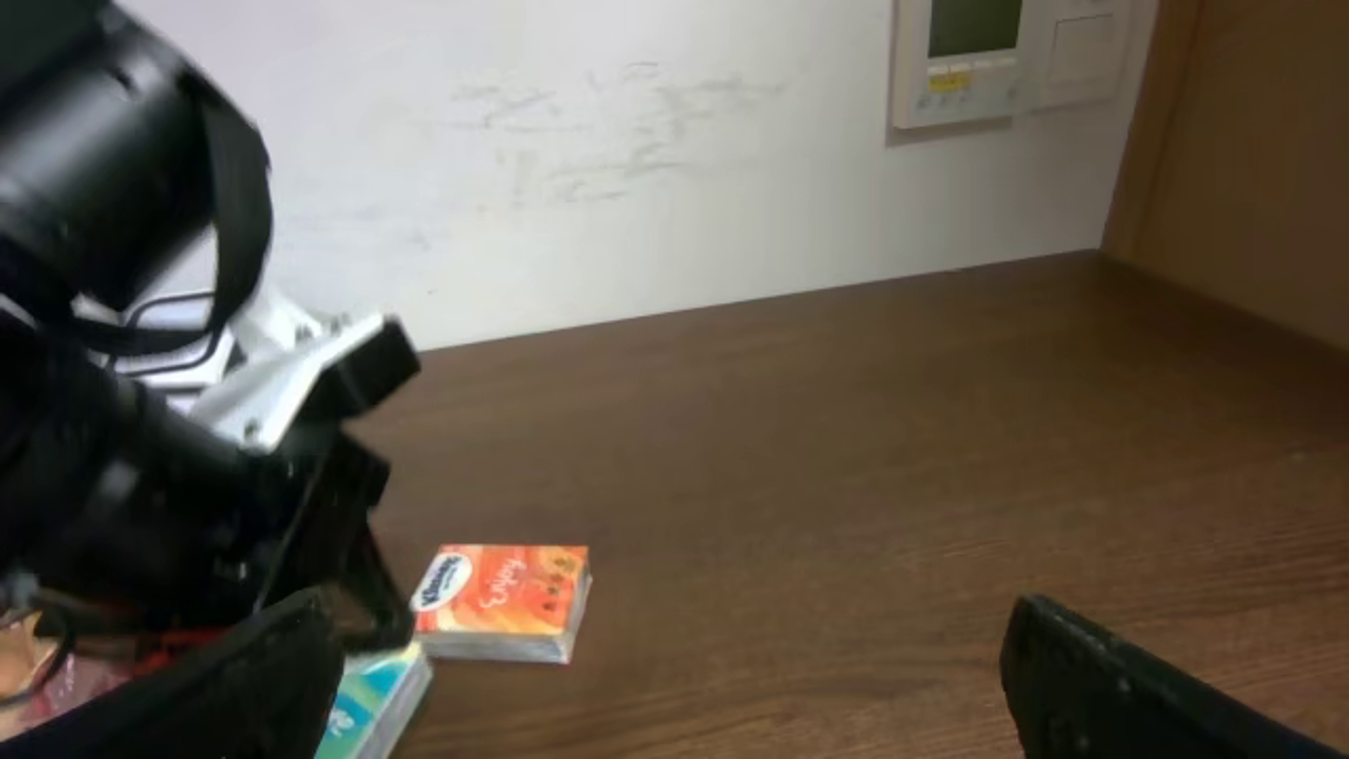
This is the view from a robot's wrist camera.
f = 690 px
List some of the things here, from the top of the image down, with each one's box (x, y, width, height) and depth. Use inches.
white wall thermostat: [892, 0, 141, 129]; 22.9 in
orange tissue packet: [411, 544, 179, 120]; 11.7 in

